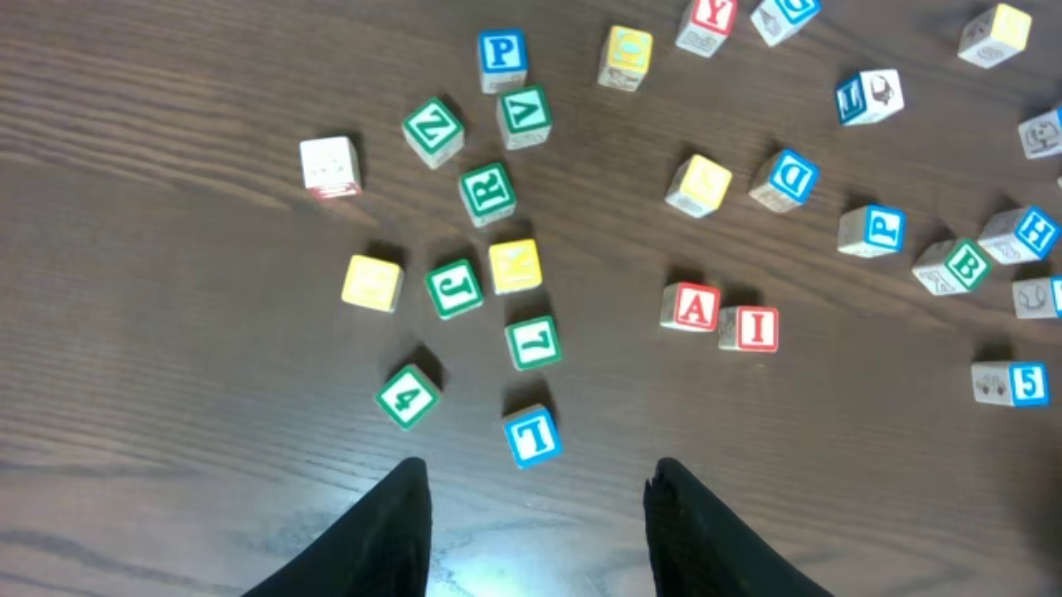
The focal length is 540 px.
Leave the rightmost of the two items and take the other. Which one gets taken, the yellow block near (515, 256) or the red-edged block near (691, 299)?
The yellow block
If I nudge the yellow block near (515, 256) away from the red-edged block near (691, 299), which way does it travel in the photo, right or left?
Left
